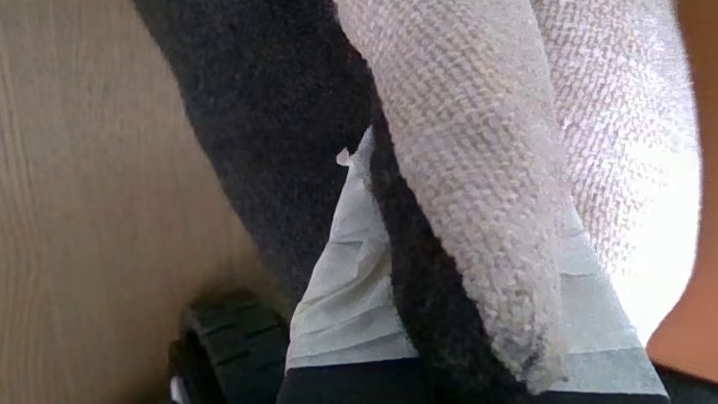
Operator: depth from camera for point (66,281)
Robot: 507 mm.
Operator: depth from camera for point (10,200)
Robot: 469 mm.
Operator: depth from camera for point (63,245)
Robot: 497 mm.
